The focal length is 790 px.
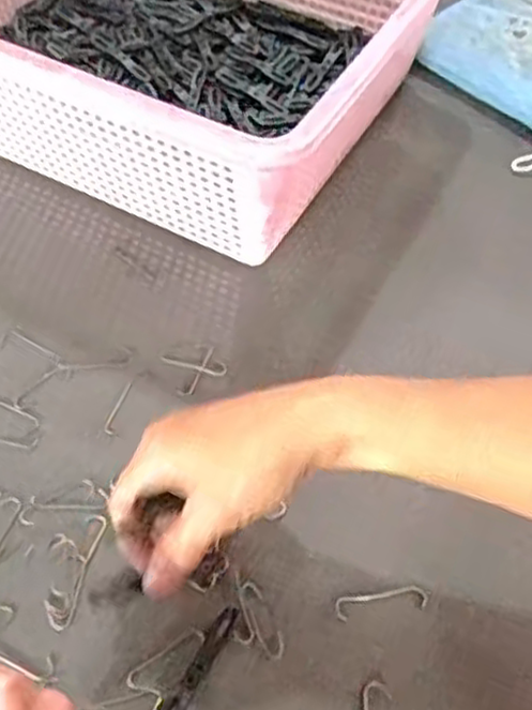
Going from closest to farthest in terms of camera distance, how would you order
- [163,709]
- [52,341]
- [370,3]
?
[163,709]
[52,341]
[370,3]

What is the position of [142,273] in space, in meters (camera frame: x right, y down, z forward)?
(-0.081, -0.053, 0.517)

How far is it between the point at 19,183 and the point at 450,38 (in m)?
0.36

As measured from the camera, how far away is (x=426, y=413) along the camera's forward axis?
330 millimetres

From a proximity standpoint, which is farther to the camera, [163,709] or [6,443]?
[6,443]

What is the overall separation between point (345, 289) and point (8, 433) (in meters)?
0.23

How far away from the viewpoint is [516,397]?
1.070ft

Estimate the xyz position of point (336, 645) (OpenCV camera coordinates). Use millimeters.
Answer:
(34, 141, 383)

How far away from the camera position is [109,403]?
459 millimetres

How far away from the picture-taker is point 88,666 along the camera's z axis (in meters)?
0.37

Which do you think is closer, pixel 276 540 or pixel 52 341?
pixel 276 540

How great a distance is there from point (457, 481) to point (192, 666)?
0.16 m

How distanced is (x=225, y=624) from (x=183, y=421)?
0.354 feet

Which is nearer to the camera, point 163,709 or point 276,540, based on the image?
point 163,709

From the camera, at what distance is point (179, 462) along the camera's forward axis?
35.2 cm

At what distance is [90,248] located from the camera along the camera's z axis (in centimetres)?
53.0

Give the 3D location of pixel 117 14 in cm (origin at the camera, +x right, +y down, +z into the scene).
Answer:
(-12.5, -28.4, 65.7)

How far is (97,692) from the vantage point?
1.195ft

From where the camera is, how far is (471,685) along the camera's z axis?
37.3 centimetres

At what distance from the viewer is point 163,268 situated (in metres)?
0.52

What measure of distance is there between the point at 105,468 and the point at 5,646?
0.10 metres

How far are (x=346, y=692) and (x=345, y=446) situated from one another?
0.409 ft

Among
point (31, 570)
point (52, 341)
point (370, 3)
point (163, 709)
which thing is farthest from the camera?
point (370, 3)
